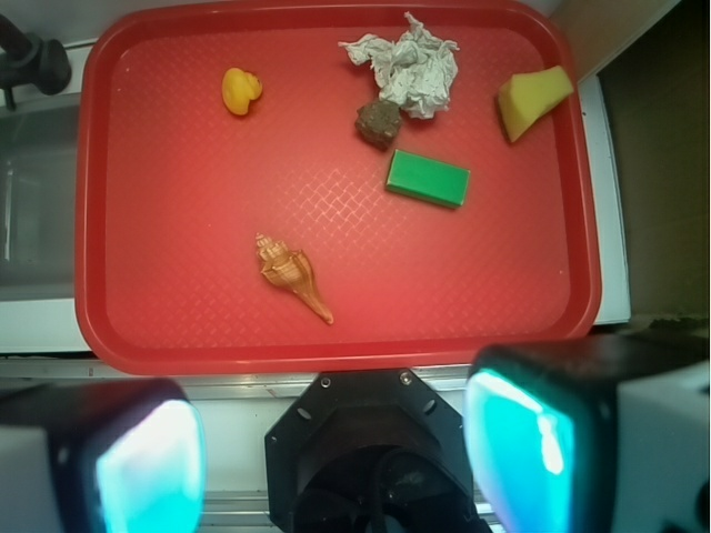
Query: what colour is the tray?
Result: bright red
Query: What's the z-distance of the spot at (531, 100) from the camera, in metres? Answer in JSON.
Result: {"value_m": 0.275}
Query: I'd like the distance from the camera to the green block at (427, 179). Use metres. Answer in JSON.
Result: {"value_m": 0.280}
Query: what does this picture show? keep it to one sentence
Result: a robot gripper's view from above of a tray holding a spiral shell, a rectangular block, a crumpled ball of paper or foil, a brown lump, a small rubber duck and a wedge-shaped piece.
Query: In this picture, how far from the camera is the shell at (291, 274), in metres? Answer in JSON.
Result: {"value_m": 0.271}
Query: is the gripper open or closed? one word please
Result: open
